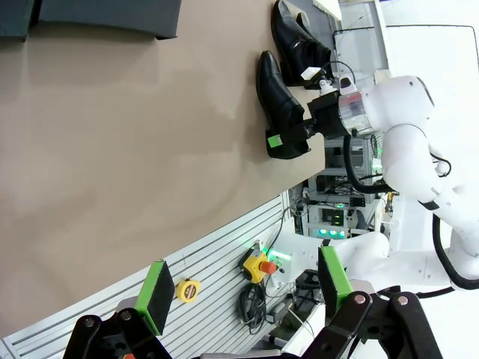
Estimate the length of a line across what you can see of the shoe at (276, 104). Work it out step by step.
Actual size: about 8.5 cm
Edge pixels: (262, 107), (297, 101)
Apparent size = sqrt((297 - 262)^2 + (107 - 101)^2) = 36 px
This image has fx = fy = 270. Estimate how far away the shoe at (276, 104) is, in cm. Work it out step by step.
Depth = focal length * actual size / apparent size = 270 * 8.5 / 36 = 63.8 cm
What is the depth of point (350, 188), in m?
2.69
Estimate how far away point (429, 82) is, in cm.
275.0
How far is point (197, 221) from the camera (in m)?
0.51
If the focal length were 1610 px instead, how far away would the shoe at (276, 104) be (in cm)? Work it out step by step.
Depth = focal length * actual size / apparent size = 1610 * 8.5 / 36 = 380.1 cm
